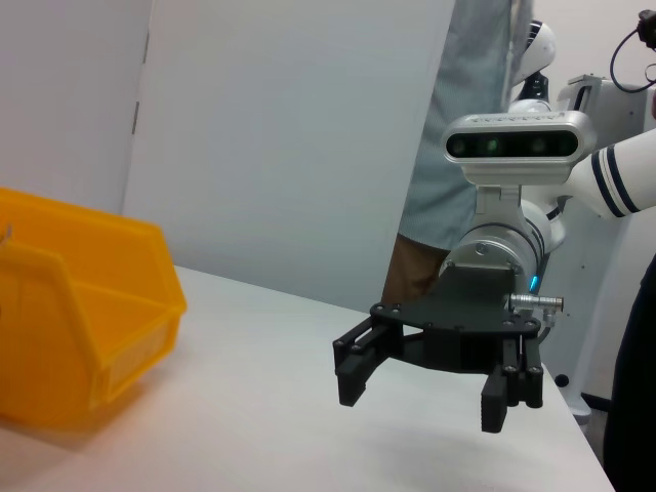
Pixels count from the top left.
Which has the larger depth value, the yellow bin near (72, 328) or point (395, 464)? point (395, 464)
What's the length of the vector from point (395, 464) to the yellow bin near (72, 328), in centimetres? approx. 24.3 centimetres
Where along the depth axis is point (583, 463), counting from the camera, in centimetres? approx. 52.5 centimetres
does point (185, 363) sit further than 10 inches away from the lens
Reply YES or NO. YES
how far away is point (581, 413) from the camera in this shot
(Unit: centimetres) approx. 197.8 centimetres
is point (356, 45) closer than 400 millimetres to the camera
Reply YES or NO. NO
